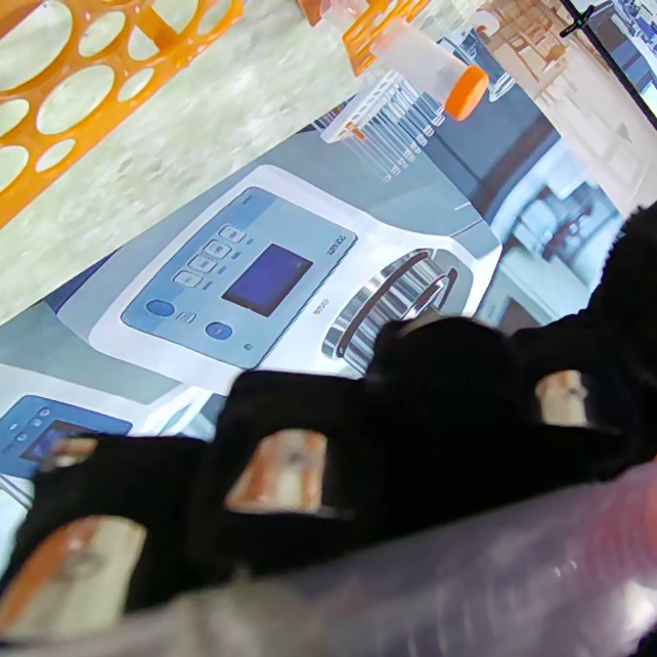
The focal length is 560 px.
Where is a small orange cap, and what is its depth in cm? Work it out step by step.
Position in the image: (472, 85)
Endpoints: (451, 116), (482, 70)
Span in pixels = √((482 - 451)² + (116 - 70)²) = 55 px
Real span ≈ 3.5 cm
Distance = focal length · real span / span in pixels = 560 · 3.5 / 55 = 35.6 cm
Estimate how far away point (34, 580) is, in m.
0.066
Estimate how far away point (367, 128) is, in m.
1.037
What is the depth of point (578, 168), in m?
1.249
